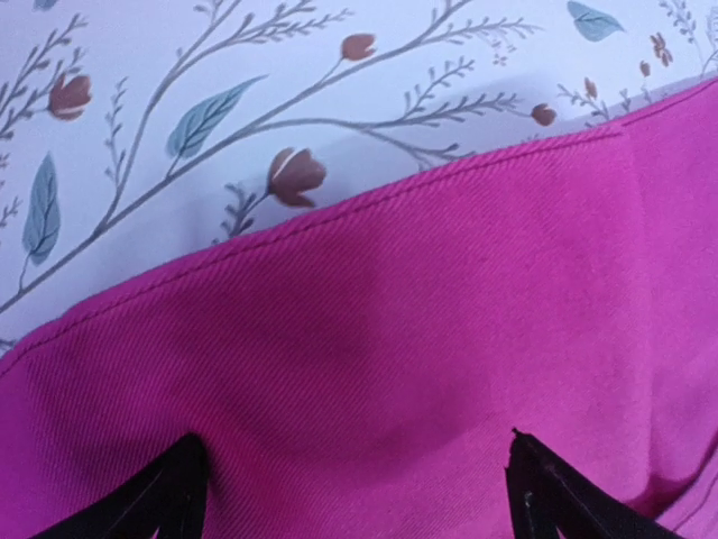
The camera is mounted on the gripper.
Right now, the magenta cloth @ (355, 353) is 0.03 m from the gripper tips.
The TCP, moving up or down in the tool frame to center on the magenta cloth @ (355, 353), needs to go 0.03 m up.
